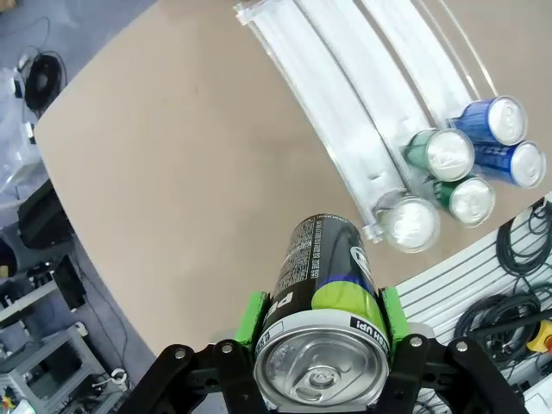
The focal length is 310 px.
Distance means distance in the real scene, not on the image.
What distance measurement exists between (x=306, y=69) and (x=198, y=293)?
0.40 meters

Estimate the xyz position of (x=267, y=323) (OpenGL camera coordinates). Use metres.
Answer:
(-0.003, -0.044, -0.116)

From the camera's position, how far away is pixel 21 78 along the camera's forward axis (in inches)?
55.59

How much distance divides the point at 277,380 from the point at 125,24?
1.71 m

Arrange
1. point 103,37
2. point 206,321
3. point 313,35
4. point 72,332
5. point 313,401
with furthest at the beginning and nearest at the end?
point 72,332, point 103,37, point 206,321, point 313,35, point 313,401

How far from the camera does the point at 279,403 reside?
105mm

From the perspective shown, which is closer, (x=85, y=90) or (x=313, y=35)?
(x=313, y=35)

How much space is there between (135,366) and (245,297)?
1764mm

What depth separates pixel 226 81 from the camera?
1.397 ft

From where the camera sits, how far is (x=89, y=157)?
496 millimetres

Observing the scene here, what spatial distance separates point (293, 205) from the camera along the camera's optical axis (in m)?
0.45

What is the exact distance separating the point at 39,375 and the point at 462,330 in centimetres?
249.1

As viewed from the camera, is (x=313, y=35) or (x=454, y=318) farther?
(x=454, y=318)

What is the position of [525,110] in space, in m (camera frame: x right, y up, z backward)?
(0.388, 0.154, -0.353)

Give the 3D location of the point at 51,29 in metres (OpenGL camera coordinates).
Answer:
(-1.375, 1.114, -1.331)

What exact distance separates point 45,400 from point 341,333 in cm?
207.5

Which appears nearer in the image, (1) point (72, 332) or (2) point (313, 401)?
(2) point (313, 401)

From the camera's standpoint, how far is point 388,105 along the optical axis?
1.274 ft

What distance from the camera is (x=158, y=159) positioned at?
472 millimetres

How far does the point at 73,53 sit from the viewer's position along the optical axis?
1341mm

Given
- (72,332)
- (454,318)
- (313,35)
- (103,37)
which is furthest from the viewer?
(72,332)

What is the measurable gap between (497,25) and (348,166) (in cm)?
34.0

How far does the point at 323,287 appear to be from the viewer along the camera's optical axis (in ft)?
0.40
